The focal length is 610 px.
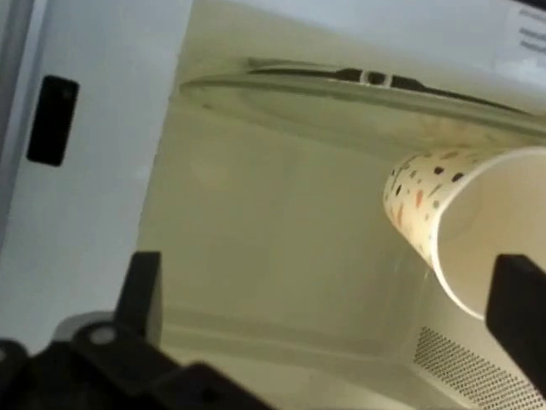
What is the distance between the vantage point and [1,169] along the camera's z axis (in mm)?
172

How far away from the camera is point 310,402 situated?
477 millimetres

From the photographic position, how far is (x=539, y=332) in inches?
5.60

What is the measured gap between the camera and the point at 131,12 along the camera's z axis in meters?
0.18

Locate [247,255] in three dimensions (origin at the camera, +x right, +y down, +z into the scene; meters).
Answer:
(-0.023, 0.044, 0.534)

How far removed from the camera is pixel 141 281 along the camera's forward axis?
5.32 inches

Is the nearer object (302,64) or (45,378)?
(45,378)

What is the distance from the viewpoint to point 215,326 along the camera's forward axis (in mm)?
530

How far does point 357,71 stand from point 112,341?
190 millimetres

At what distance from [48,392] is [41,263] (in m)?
0.08

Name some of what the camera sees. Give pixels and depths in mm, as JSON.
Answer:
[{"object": "lit microwave", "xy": [94, 58], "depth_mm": 181}, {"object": "paper cup", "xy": [507, 219], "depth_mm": 370}]

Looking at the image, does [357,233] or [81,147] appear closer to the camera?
[81,147]

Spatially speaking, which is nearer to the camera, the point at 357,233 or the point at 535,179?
the point at 535,179

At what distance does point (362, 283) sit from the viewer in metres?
0.57

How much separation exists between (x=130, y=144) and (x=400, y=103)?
140mm

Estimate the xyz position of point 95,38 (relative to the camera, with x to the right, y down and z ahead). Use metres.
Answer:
(-0.054, -0.051, 0.181)

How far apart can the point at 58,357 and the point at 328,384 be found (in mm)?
410

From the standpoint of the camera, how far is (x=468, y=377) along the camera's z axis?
19.80 inches
